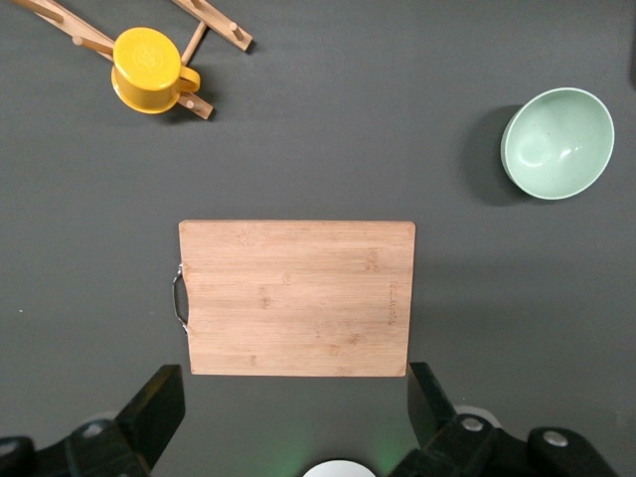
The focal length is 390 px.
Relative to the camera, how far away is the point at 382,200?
0.54 m

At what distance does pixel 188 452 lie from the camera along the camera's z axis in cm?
63.7

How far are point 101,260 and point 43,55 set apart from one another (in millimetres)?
284

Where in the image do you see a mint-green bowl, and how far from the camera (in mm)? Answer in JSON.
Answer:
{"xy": [556, 142], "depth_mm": 517}

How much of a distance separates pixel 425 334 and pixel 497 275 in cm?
13.8

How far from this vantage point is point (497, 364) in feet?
1.97

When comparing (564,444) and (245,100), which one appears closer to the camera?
(564,444)

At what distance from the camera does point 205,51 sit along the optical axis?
1.648 ft

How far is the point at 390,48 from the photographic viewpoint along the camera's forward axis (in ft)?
1.64

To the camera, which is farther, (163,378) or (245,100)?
(245,100)

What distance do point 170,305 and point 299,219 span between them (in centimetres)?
23.7

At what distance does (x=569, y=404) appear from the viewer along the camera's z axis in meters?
0.62

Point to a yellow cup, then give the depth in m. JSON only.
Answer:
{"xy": [146, 69], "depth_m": 0.408}

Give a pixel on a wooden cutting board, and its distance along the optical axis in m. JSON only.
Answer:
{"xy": [298, 295], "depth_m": 0.564}

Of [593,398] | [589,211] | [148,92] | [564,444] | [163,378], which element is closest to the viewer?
[564,444]

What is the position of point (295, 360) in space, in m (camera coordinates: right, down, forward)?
(-0.039, 0.179, 0.588)

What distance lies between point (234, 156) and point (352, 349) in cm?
33.0

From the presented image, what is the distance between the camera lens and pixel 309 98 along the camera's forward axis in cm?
51.5

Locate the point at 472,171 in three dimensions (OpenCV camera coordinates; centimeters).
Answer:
(21.1, -10.0, 53.5)

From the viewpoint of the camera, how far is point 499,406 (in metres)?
0.62
